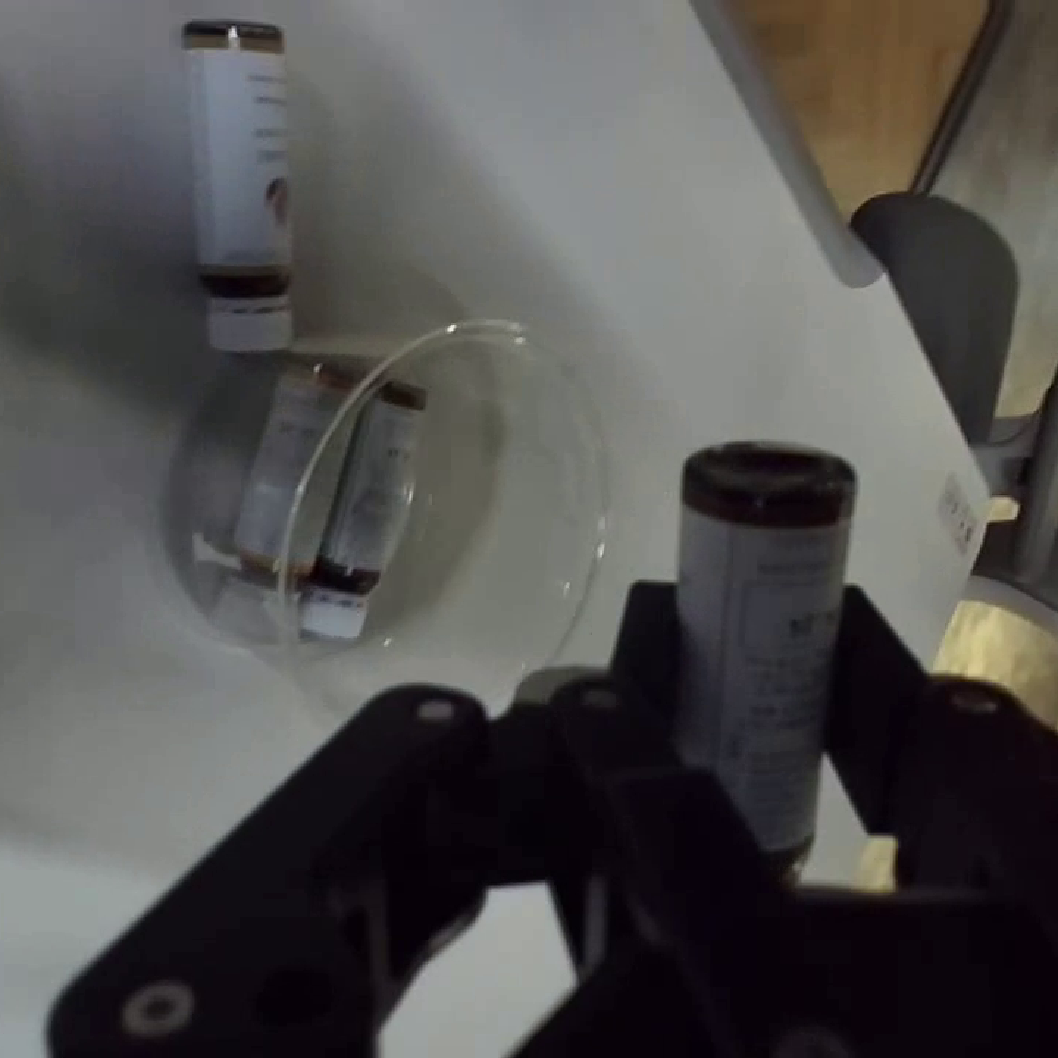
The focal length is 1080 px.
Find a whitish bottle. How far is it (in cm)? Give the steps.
Pixel: (766, 632)
Edges: (681, 644), (831, 661)
Span in the image = sqrt((831 - 681)^2 + (661 - 644)^2) = 151 px
Real span: about 2.0 cm
Distance from the camera = focal length * real span / span in the image = 1080 * 2.0 / 151 = 14.3 cm
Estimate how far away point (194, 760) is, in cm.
32.0
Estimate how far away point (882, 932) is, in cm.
9.1
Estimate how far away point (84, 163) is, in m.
0.257
